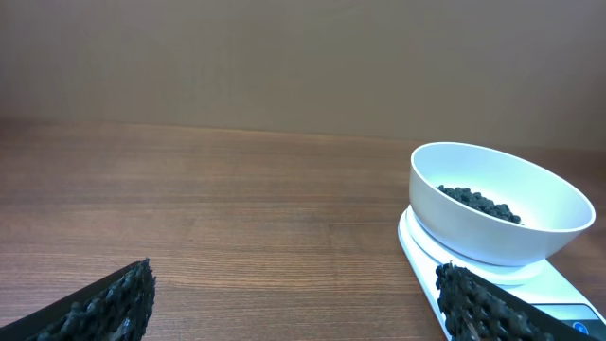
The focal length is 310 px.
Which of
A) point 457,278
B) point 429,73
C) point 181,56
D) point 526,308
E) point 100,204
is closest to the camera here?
point 526,308

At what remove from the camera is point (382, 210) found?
1.383 feet

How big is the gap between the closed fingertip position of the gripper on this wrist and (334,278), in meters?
0.23

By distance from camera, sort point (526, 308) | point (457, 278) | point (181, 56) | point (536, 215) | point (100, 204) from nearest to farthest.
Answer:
point (526, 308)
point (457, 278)
point (536, 215)
point (100, 204)
point (181, 56)

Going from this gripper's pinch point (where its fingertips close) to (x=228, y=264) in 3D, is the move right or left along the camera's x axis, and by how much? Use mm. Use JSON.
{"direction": "left", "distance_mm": 75}

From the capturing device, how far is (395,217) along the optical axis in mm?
409

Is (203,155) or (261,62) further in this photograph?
(261,62)

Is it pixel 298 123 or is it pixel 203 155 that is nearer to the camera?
pixel 203 155

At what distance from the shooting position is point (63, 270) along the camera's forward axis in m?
0.29

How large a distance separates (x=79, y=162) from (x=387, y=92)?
536 mm

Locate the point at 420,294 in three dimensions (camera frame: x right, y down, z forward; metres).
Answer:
(0.116, 0.122, 0.304)

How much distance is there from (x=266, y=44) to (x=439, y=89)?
1.128 feet

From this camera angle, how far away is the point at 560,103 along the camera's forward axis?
63.2 cm

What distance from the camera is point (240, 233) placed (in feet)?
1.16

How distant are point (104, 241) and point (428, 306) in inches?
13.23

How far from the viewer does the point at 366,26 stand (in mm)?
535

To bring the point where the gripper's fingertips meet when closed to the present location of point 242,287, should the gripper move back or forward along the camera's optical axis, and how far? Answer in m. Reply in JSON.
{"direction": "forward", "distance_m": 0.195}

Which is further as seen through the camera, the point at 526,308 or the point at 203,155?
the point at 203,155

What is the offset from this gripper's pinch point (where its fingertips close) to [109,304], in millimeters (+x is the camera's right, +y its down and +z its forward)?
(-46, -1, -21)

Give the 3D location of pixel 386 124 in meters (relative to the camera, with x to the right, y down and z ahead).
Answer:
(0.171, -0.096, 0.631)

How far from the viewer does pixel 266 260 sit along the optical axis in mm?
323

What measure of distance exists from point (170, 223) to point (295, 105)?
0.34 metres

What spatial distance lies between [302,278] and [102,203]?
0.27 meters

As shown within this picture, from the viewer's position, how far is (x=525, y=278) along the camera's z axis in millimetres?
287

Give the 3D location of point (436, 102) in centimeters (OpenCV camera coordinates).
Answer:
(26.6, -13.7, 61.4)

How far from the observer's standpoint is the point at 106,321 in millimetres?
75

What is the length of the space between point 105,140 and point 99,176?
0.403 feet
